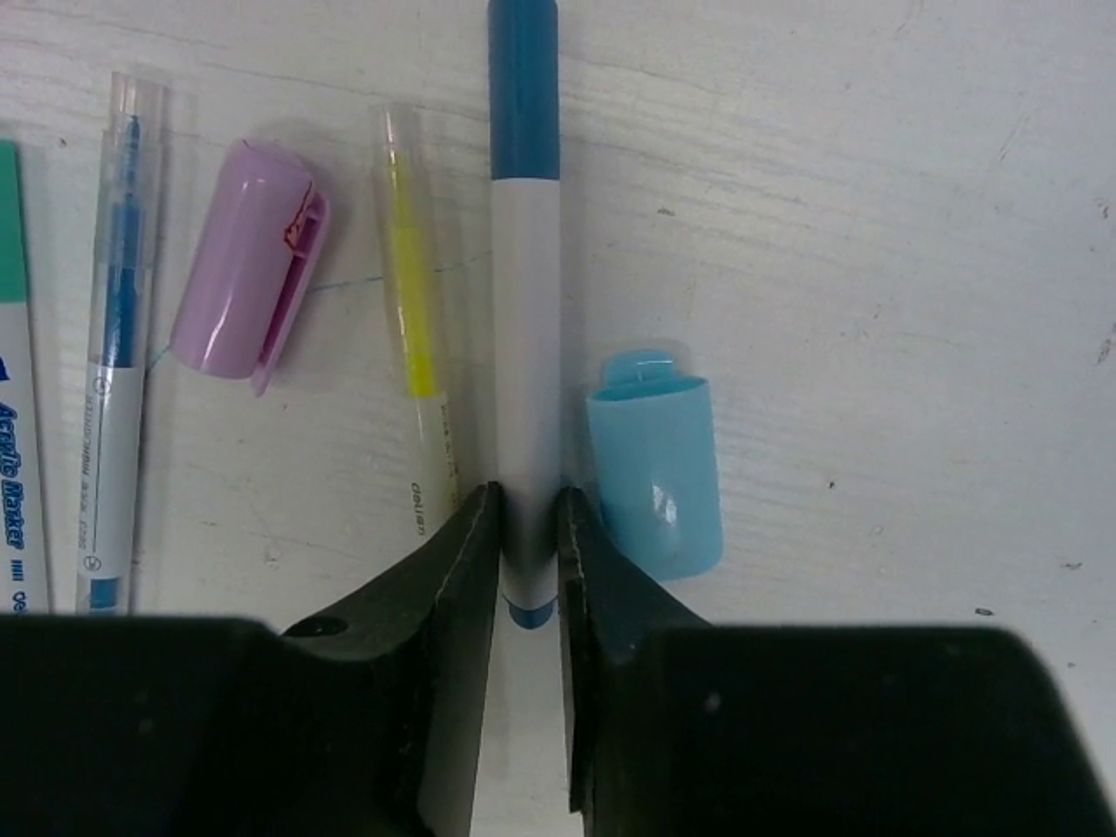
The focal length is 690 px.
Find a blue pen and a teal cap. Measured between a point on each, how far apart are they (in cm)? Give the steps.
Blue pen: at (129, 152), depth ≈ 12.6 cm
Teal cap: at (653, 410), depth ≈ 13.0 cm
Difference across the image ≈ 10.9 cm
Depth difference = 13.0 - 12.6 = 0.4 cm
Distance = √(difference across the image² + depth difference²) = √(10.9² + 0.4²) = 10.9 cm
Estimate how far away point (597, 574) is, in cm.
9.4
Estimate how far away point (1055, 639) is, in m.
0.163
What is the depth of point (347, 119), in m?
0.128
